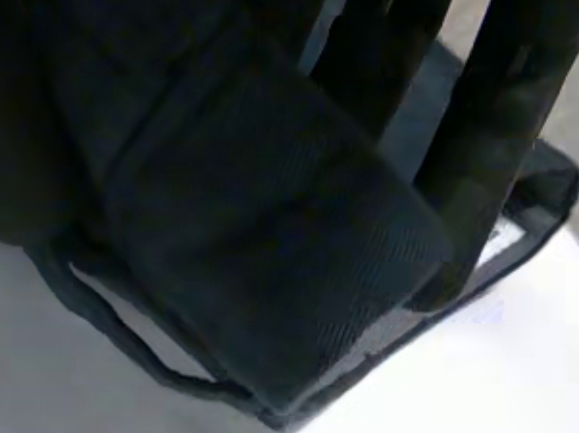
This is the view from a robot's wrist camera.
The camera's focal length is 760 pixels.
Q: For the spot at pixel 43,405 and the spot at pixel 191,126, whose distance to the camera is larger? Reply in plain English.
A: Of the spot at pixel 43,405 and the spot at pixel 191,126, the one farther from the camera is the spot at pixel 43,405.
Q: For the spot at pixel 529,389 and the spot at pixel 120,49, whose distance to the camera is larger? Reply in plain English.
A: Of the spot at pixel 529,389 and the spot at pixel 120,49, the one farther from the camera is the spot at pixel 529,389.
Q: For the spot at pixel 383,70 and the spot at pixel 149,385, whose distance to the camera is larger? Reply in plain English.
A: Of the spot at pixel 383,70 and the spot at pixel 149,385, the one farther from the camera is the spot at pixel 149,385.
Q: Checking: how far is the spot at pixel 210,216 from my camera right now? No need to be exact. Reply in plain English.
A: The depth of the spot at pixel 210,216 is 8 centimetres.
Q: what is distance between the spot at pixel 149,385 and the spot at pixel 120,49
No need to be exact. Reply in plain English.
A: A straight line from the spot at pixel 149,385 to the spot at pixel 120,49 would be 13 centimetres long.
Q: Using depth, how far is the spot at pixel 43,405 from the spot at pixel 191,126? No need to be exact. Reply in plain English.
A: The direct distance between the spot at pixel 43,405 and the spot at pixel 191,126 works out to 11 centimetres.
